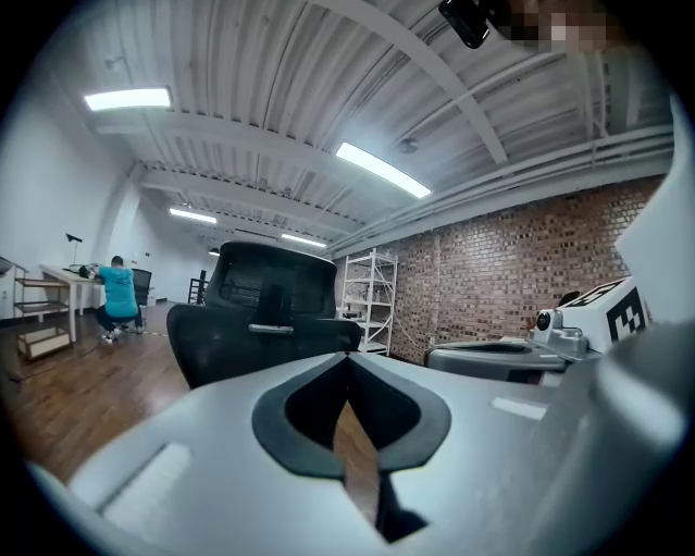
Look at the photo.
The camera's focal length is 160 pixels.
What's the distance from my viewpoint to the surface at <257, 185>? Measured from the camera, the surface at <257, 185> is 281 centimeters away.
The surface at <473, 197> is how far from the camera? In this image, the depth of the surface at <473, 197> is roughly 186 centimeters.
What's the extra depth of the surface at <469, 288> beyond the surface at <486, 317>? How much farther the surface at <469, 288> is than the surface at <486, 317> from the camera: 27 centimeters.
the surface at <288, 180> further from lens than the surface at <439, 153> Yes
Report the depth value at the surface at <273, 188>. In this image, the depth of the surface at <273, 188> is roughly 295 centimeters.
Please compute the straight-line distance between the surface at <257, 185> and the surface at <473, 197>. From the surface at <257, 185> to the surface at <473, 197> it is 384 centimeters.
